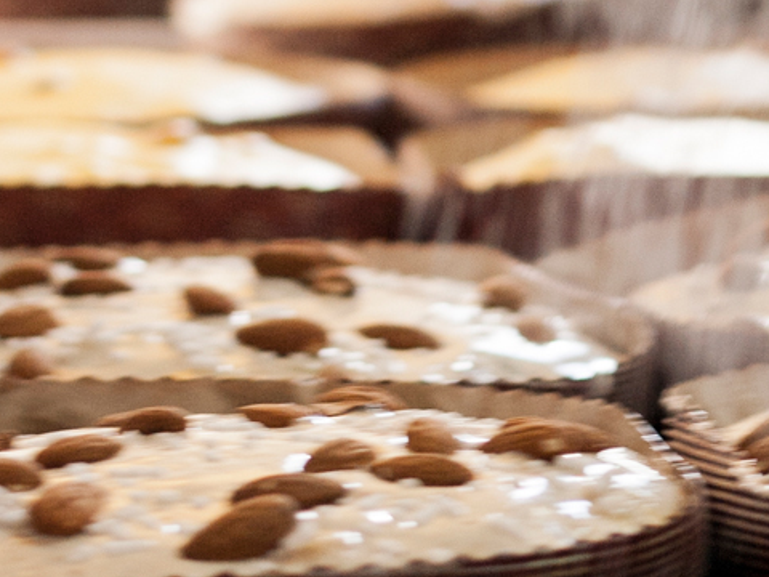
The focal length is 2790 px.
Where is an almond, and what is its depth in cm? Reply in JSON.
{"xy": [545, 438], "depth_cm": 49.0}
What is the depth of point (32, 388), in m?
0.519
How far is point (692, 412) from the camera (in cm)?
52.7
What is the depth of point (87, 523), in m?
0.453
